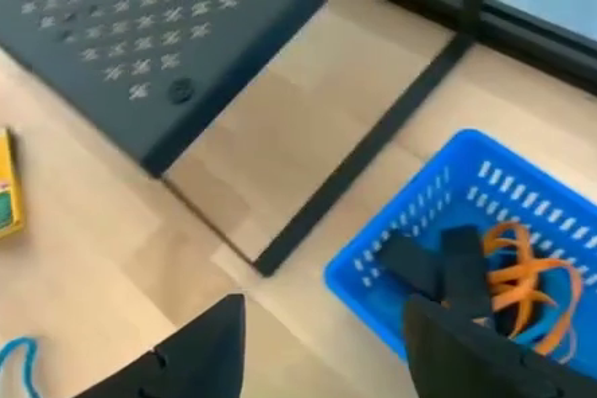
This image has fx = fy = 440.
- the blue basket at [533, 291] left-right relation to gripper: right
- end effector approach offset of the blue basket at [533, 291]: 10.5 cm
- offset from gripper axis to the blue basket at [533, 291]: 11.5 cm to the right / 4.7 cm down
